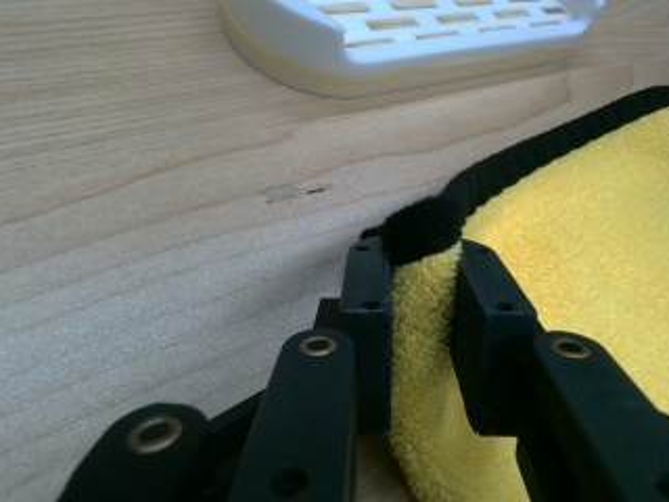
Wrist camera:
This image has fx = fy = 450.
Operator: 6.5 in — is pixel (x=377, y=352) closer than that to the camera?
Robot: Yes.
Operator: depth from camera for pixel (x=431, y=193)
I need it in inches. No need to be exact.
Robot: 5
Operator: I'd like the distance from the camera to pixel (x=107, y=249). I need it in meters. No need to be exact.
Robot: 0.10
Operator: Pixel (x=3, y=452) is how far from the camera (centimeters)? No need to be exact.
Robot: 8
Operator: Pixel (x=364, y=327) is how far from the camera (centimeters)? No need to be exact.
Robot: 7
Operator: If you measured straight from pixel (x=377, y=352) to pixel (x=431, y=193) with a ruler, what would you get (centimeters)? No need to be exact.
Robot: 8
